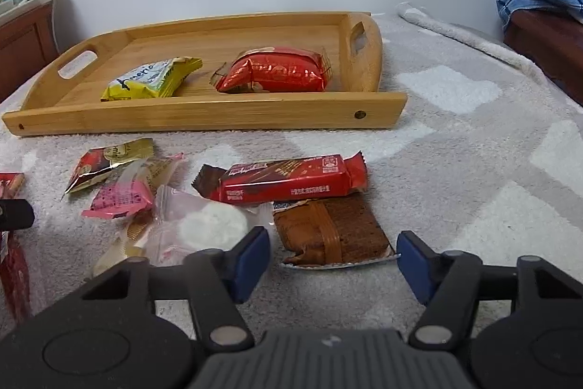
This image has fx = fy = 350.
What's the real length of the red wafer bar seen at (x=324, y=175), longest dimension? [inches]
Approx. 3.8 in.
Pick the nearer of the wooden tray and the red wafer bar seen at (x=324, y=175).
The red wafer bar.
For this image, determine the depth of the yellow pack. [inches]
Approx. 10.2 in.
